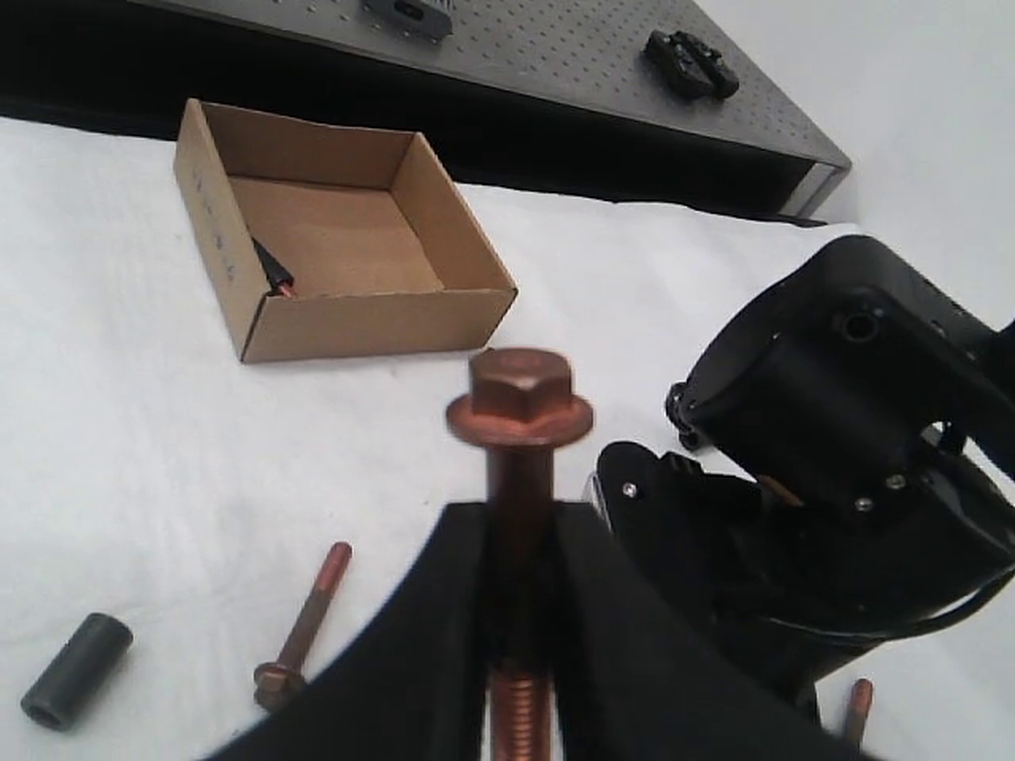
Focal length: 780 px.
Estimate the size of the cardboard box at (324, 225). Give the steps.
Actual size ≈ 15.7 cm
Endpoints: (195, 232), (473, 218)
Size in pixels = √((473 − 195)² + (232 − 218)²) = 278 px
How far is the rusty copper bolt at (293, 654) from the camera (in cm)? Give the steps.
Actual size ≈ 5.8 cm
Endpoints: (262, 705), (342, 578)
Size in pixels = √((342 − 262)² + (705 − 578)²) = 150 px
Depth = focal length × actual size ÷ size in pixels = 780 × 5.8 ÷ 150 = 30.2 cm
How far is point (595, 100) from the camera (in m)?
0.684
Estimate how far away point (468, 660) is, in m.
0.081
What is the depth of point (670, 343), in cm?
58.2
